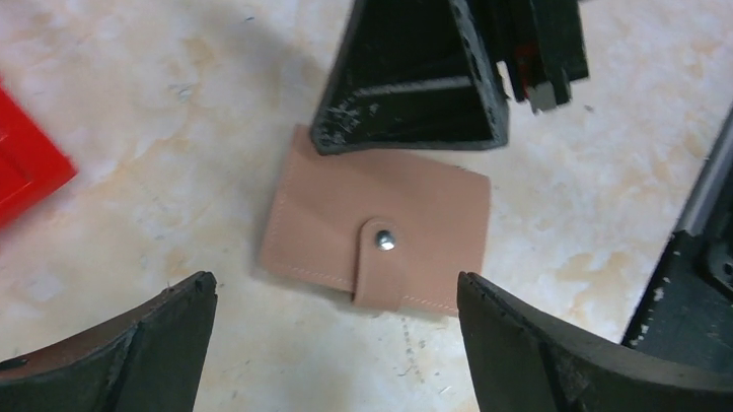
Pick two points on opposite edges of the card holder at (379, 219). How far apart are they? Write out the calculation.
Actual size ≈ 10.7 cm
Edges: (274, 199), (482, 255)
Size in the image = √((482 - 274)² + (255 - 199)²) = 215 px
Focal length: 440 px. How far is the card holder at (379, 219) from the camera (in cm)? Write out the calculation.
Distance = focal length · actual size / size in the image = 440 · 10.7 / 215 = 21.9 cm
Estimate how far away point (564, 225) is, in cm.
25.1
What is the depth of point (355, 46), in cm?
14.3
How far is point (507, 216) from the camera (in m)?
0.24
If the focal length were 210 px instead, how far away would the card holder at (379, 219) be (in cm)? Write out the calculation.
Distance = focal length · actual size / size in the image = 210 · 10.7 / 215 = 10.5 cm
